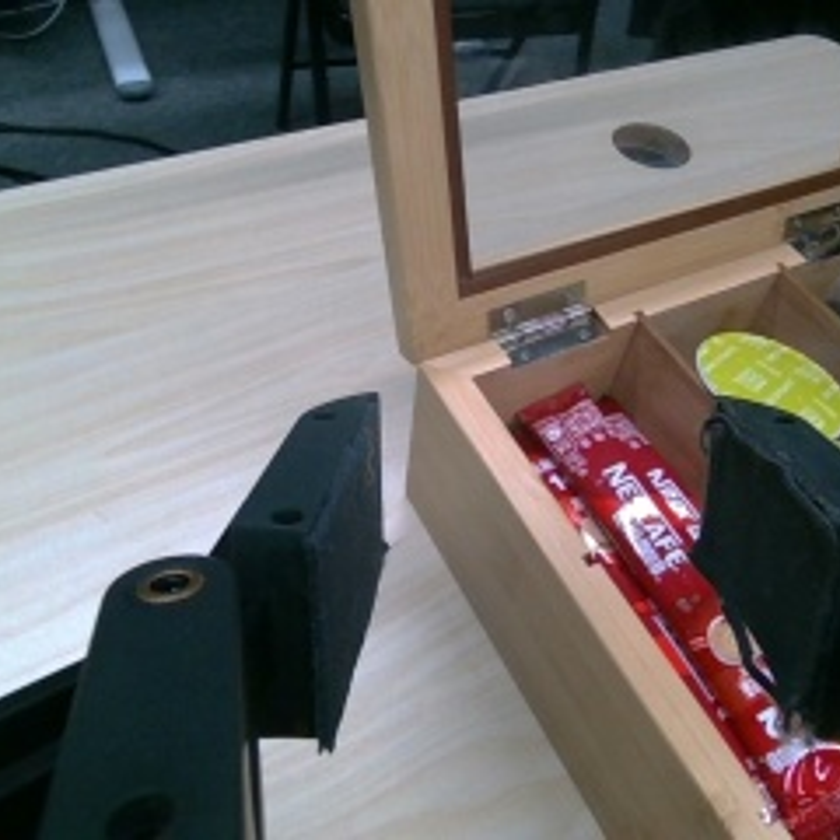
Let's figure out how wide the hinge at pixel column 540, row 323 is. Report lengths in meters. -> Approx. 0.019 meters.
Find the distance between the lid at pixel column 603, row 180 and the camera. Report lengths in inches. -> Approx. 10.1 inches.
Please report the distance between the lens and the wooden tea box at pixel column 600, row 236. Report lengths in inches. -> Approx. 10.2 inches.
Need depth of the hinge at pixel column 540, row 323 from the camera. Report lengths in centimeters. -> Approx. 25.2 centimeters.
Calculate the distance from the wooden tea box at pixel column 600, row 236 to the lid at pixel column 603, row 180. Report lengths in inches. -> Approx. 0.7 inches.
